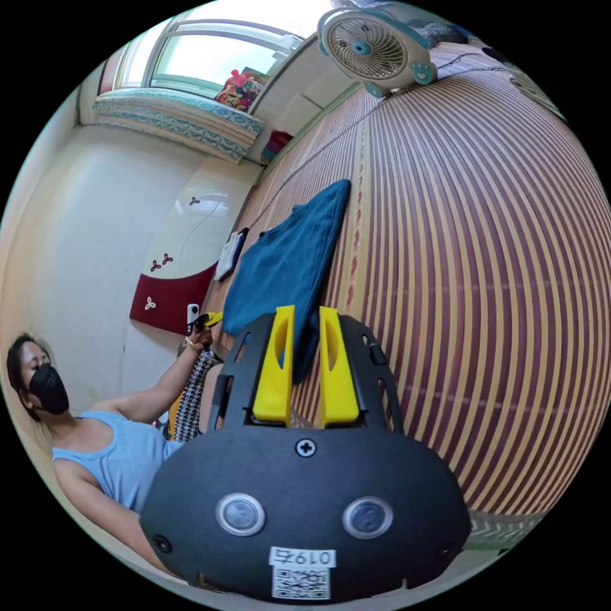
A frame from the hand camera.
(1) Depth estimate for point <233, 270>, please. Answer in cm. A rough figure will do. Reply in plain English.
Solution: The distance from the camera to point <233, 270> comes out to 125 centimetres.
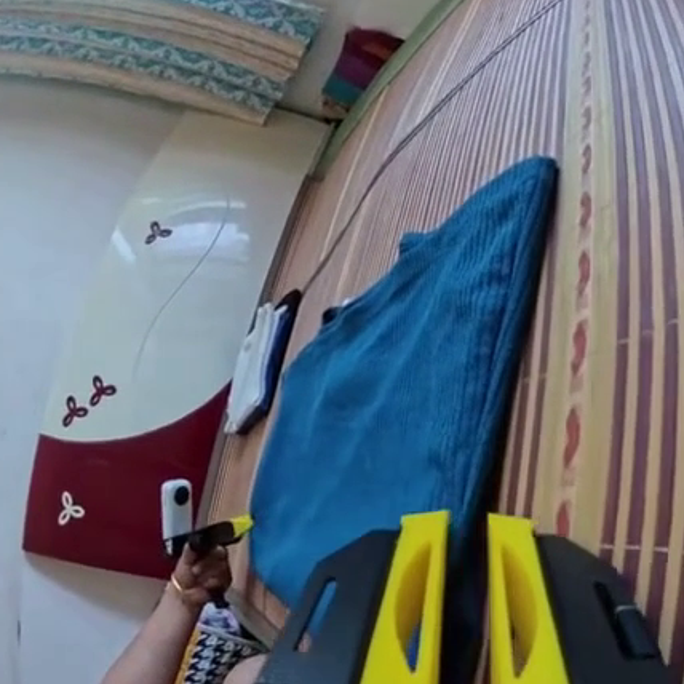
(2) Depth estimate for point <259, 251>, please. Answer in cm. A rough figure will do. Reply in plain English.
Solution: The distance from the camera to point <259, 251> comes out to 212 centimetres.
